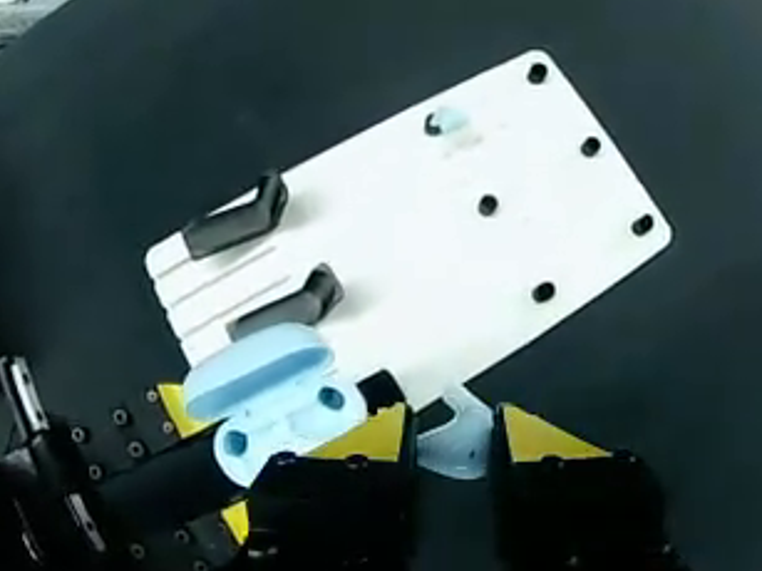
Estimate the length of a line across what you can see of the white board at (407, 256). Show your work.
Actual span ≈ 16.0 cm
Edges: (343, 141), (475, 375)
Span in pixels = √((475 - 343)² + (375 - 141)²) = 269 px
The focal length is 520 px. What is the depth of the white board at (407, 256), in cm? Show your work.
Depth = focal length × actual span / span in pixels = 520 × 16.0 / 269 = 30.9 cm
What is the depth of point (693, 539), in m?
0.274
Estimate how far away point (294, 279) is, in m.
0.288
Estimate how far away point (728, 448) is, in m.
0.294
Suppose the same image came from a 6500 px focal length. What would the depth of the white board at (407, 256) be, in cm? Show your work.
Depth = focal length × actual span / span in pixels = 6500 × 16.0 / 269 = 386.6 cm
